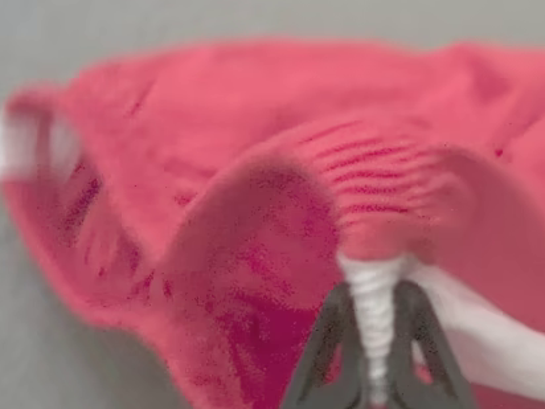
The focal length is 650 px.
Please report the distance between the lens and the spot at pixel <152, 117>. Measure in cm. It's about 21.0 cm away.
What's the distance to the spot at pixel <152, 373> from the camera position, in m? It's roughly 0.206 m from the lens.
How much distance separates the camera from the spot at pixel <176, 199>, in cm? Somewhere near 19.1 cm.
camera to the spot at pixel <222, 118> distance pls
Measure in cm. That's 22.2 cm.
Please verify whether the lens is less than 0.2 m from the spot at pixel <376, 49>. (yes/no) No.
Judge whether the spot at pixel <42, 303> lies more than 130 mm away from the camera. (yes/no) Yes.
